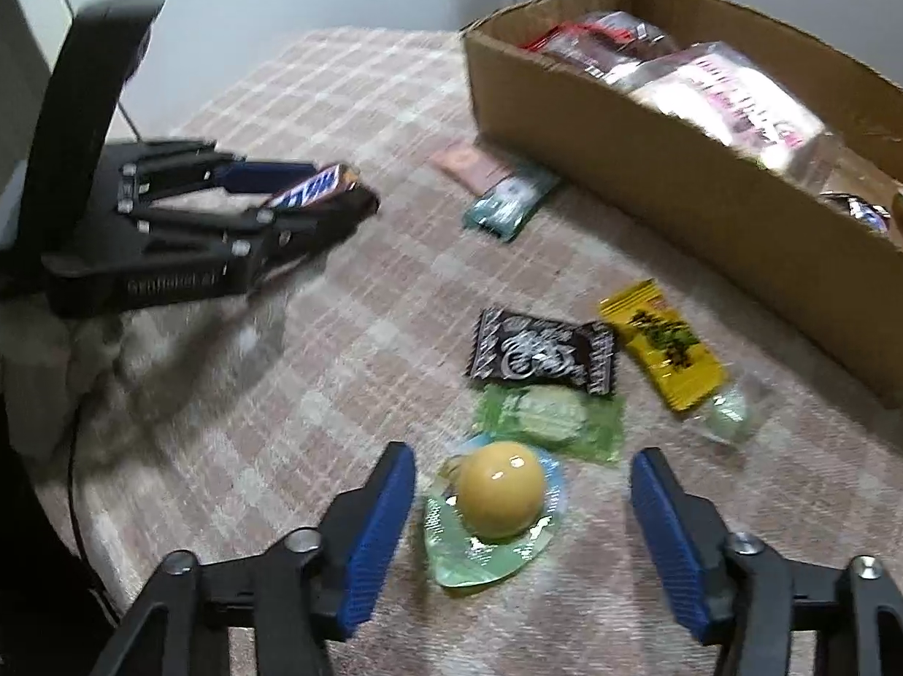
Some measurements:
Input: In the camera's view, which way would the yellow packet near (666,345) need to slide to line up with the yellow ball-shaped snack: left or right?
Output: left
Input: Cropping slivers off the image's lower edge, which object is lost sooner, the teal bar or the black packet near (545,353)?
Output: the black packet
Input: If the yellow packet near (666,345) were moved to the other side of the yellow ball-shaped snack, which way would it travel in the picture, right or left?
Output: left
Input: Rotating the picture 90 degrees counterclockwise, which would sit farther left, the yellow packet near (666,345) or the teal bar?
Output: the teal bar
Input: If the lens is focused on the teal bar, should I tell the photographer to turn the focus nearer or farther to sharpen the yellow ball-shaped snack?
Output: nearer
